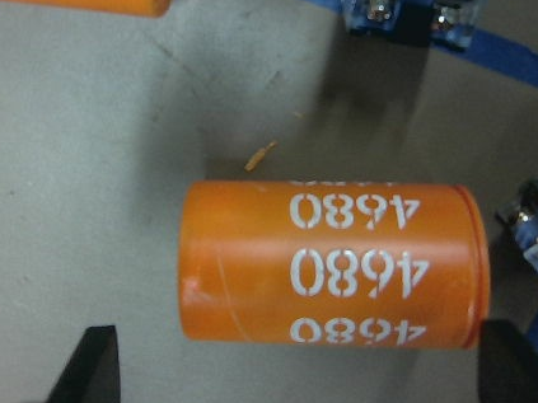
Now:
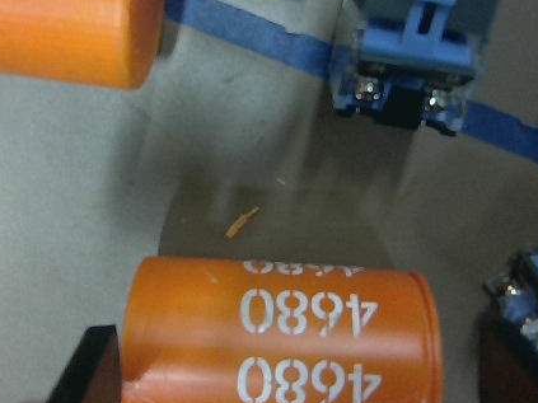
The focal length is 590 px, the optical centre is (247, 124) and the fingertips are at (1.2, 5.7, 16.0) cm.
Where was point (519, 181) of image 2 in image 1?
[530, 109]
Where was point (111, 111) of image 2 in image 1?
[134, 48]
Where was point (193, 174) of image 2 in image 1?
[214, 110]
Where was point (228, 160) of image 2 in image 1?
[247, 95]
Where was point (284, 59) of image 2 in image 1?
out of view
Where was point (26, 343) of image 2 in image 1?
[56, 279]
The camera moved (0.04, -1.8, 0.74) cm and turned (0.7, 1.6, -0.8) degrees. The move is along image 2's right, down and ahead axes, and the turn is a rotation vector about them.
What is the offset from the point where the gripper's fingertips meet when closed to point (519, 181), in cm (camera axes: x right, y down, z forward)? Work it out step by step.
Match in image 1: (530, 109)
Lens distortion: small
Corrected for the turn = (530, 109) rotated by (-0.7, -1.6, 0.8) degrees = (510, 120)
Shift in y = 120 − 181 = -61 px
Pixels from centre = 120 − 124 = -4 px
Depth = (focal length × move down − pixels from centre × move ahead) ÷ shift = (590 × (-1.8) − (-4) × 0.74) ÷ (-61) = (-1062 − (-2.96)) ÷ (-61) = -1059.04 ÷ (-61) = 17.4 cm
Right of the camera = (x − centre x) × depth ÷ focal length = (519 − 247) × 17.4 ÷ 590 = 8.0 cm
Down from the camera = (y − centre y) × depth ÷ focal length = (181 − 124) × 17.4 ÷ 590 = 1.7 cm
Offset = (right, down, depth) − fingertips = (8.0, 1.7, 17.4) − (1.2, 5.7, 16.0) = (6.8, -4.0, 1.4) cm
Would the fingertips close on that exact spot? no
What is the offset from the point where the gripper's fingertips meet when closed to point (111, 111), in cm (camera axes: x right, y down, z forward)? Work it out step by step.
Match in image 1: (134, 48)
Lens distortion: small
Corrected for the turn = (134, 48) rotated by (-0.7, -1.6, 0.8) degrees = (118, 53)
Shift in y = 53 − 111 = -58 px
Pixels from centre = 53 − 124 = -71 px
Depth = (focal length × move down − pixels from centre × move ahead) ÷ shift = (590 × (-1.8) − (-71) × 0.74) ÷ (-58) = (-1062 − (-52.54)) ÷ (-58) = -1009.46 ÷ (-58) = 17.4 cm
Right of the camera = (x − centre x) × depth ÷ focal length = (111 − 247) × 17.4 ÷ 590 = -4.0 cm
Down from the camera = (y − centre y) × depth ÷ focal length = (111 − 124) × 17.4 ÷ 590 = -0.4 cm
Offset = (right, down, depth) − fingertips = (-4.0, -0.4, 17.4) − (1.2, 5.7, 16.0) = (-5.2, -6.1, 1.4) cm
Would the fingertips close on that exact spot? no
